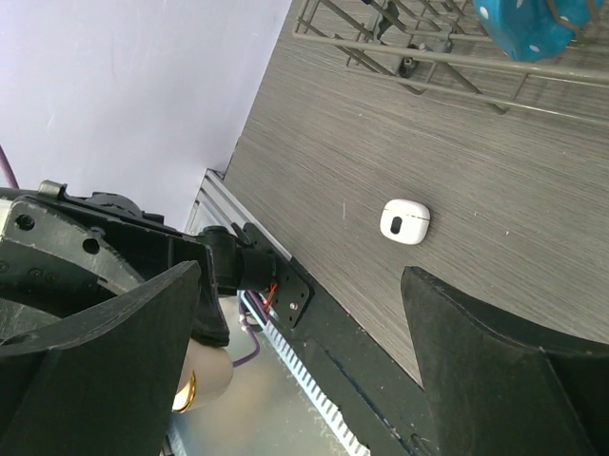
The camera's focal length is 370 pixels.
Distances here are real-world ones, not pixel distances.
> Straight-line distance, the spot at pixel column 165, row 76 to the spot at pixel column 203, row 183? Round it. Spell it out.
twenty-two centimetres
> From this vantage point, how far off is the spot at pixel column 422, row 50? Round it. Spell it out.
twenty-two centimetres
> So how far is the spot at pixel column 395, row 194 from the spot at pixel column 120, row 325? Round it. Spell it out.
thirty-seven centimetres
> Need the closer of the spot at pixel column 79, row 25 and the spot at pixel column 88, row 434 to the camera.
the spot at pixel column 88, row 434
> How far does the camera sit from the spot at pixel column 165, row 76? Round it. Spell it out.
sixty-four centimetres
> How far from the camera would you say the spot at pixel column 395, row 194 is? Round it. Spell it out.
forty-two centimetres
